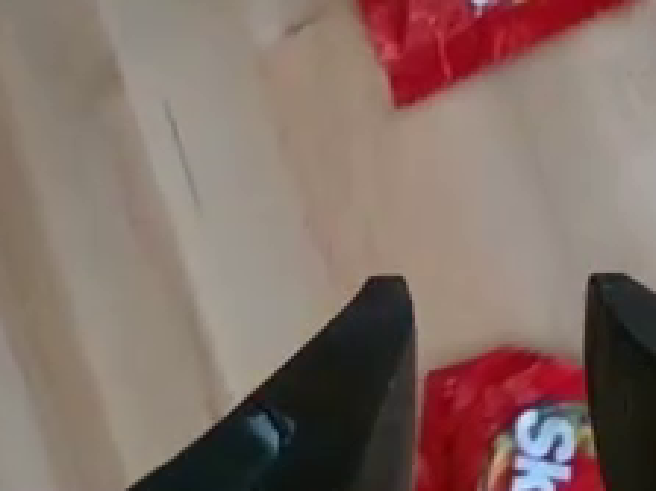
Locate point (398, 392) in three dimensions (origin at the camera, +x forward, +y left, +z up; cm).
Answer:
(7.9, -0.6, -1.2)

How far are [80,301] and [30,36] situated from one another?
0.285ft

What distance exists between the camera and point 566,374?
23.0 cm

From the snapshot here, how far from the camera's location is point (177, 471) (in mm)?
65

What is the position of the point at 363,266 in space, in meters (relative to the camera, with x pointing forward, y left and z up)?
(0.261, -0.010, -0.005)

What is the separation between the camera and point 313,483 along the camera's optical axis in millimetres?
62

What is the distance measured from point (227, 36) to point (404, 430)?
214mm

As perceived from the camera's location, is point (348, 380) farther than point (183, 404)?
No

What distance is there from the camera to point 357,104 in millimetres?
260

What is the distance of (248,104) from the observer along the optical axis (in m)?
0.28

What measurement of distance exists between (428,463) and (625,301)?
0.509ft

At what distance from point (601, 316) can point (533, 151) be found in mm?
146

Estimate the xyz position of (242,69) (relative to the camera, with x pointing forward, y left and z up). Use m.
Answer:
(0.277, 0.024, 0.051)

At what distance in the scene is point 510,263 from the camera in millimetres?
241

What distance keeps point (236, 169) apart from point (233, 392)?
0.06m

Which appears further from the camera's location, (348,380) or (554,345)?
(554,345)

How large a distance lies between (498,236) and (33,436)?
0.542 feet

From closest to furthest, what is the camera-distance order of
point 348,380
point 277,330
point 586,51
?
point 348,380
point 586,51
point 277,330

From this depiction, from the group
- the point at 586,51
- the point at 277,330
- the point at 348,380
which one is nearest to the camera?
the point at 348,380

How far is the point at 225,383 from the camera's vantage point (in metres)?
0.28

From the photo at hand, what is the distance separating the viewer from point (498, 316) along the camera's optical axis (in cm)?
24.3

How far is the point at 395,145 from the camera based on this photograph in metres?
0.26

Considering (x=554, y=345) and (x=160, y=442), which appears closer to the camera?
(x=554, y=345)
